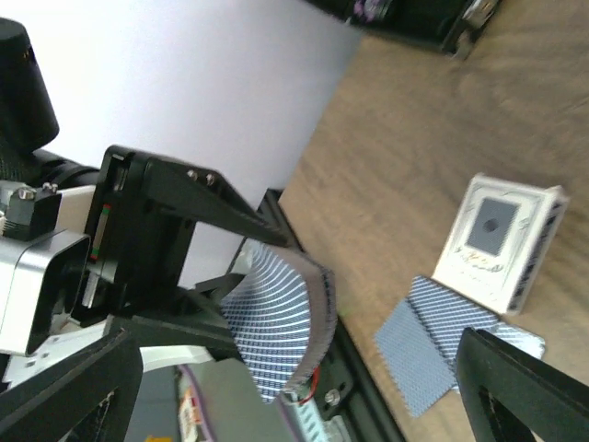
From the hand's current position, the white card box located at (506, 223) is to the right.
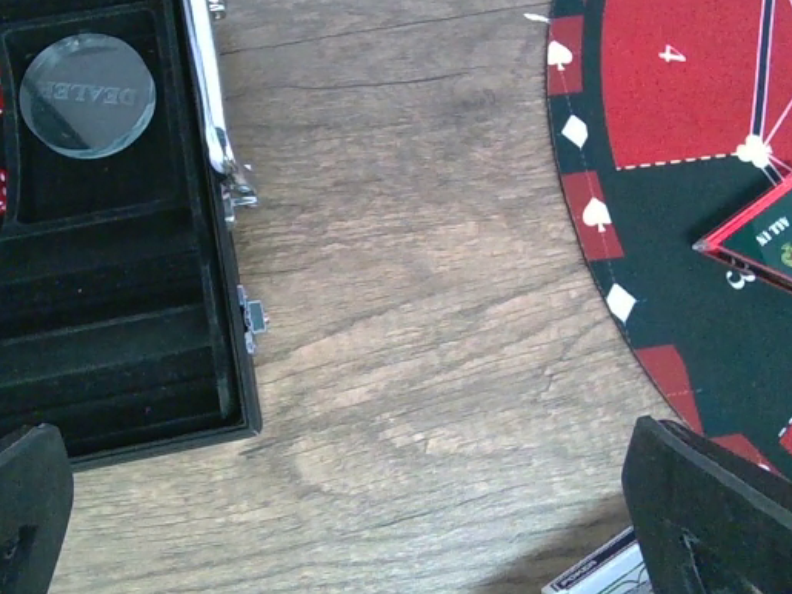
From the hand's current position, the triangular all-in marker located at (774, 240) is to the right.
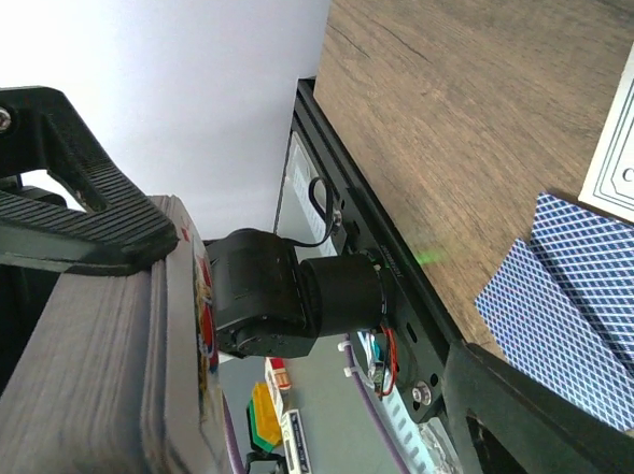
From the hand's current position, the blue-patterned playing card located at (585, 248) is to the right.
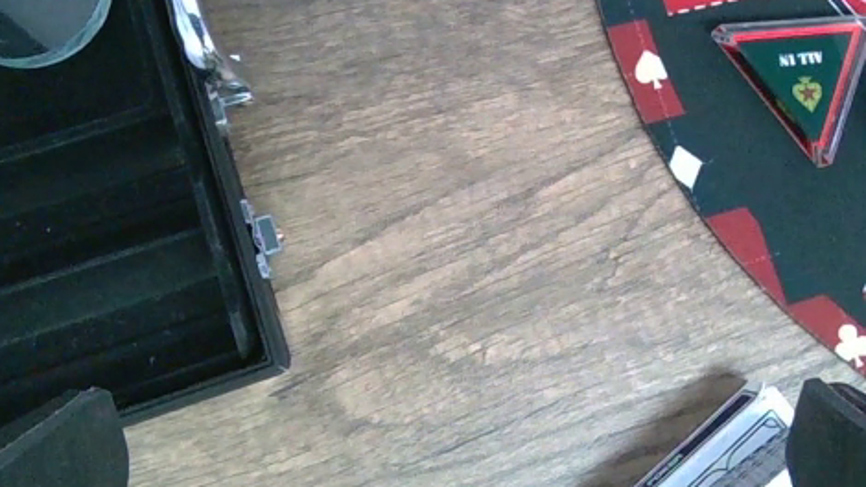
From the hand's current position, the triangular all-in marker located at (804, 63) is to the right.
